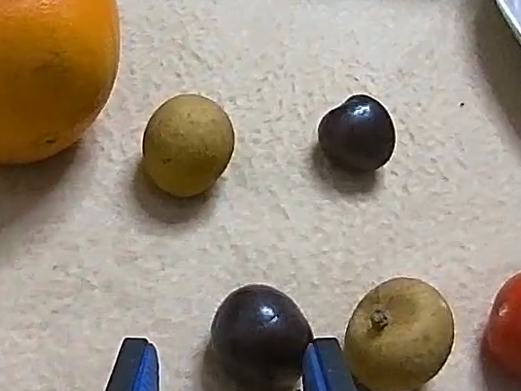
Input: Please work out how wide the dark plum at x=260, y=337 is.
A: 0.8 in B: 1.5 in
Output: A
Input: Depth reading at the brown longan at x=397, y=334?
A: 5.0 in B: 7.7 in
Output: A
